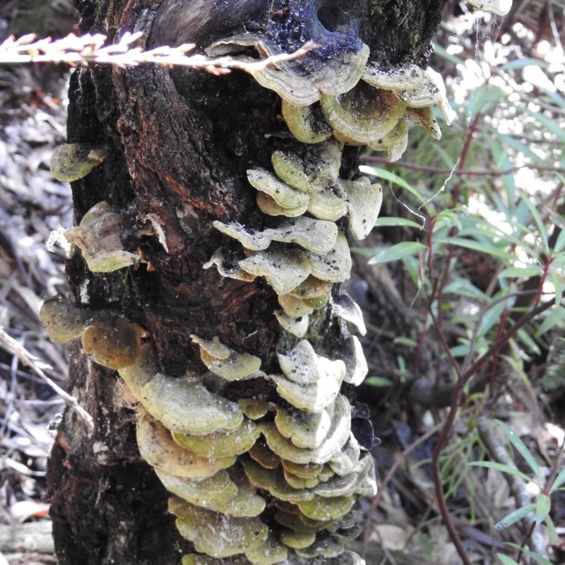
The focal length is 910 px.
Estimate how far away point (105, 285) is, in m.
0.53
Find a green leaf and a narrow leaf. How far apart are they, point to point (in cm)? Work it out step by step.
Green leaf: at (479, 247), depth ≈ 66.1 cm
Narrow leaf: at (501, 469), depth ≈ 57.0 cm
Offset in the image plane ≈ 14.3 cm
Depth offset = 66.1 - 57.0 = 9.1 cm
Distance = √(offset in the image plane² + depth offset²) = √(14.3² + 9.1²) = 16.9 cm
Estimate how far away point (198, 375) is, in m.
0.51
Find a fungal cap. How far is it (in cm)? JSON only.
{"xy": [300, 73], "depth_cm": 43.6}
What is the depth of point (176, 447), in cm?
50.6
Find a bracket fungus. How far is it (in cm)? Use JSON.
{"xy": [102, 239], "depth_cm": 47.5}
